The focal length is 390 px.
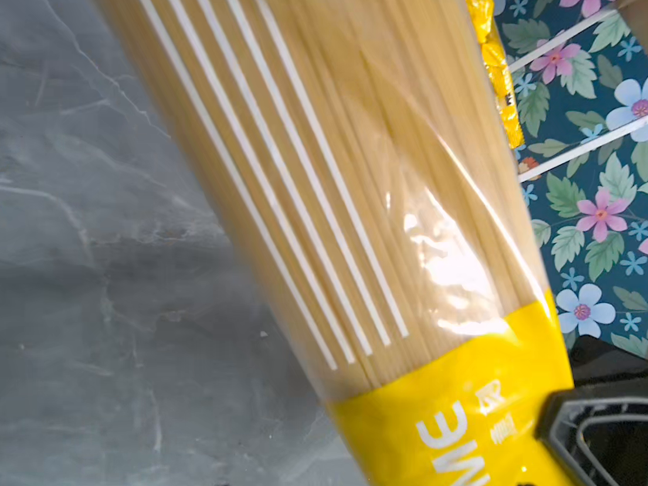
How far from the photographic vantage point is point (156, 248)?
229 millimetres

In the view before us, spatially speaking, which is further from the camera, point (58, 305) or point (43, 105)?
point (43, 105)

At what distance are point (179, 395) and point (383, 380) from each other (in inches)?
5.49

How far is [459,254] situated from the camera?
0.106 m

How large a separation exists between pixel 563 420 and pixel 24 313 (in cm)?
20.6

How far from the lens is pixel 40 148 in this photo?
0.203 metres

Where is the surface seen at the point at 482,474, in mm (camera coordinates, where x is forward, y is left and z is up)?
(110, -49, -67)

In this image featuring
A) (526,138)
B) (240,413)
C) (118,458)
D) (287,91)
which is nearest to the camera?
(287,91)

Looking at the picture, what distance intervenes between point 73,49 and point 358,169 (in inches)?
8.16

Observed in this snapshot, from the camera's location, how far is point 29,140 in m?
0.200

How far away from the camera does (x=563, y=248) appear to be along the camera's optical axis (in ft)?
1.983

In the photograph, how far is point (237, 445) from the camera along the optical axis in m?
0.221

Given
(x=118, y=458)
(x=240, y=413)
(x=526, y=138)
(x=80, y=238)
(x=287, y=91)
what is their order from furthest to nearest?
(x=526, y=138) → (x=240, y=413) → (x=80, y=238) → (x=118, y=458) → (x=287, y=91)

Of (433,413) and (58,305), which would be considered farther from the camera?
(58,305)

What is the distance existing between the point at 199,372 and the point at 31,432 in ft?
0.246

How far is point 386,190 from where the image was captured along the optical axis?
0.332 feet

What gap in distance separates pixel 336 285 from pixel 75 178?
165mm

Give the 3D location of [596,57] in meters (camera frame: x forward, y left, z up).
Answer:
(0.574, -0.418, 0.265)

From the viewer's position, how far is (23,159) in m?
0.196

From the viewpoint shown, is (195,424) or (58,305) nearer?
(58,305)

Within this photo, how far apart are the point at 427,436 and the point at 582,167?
2.081 ft

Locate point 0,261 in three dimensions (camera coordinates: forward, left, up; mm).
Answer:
(174, 125, -8)

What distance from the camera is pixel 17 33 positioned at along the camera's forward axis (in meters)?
0.216
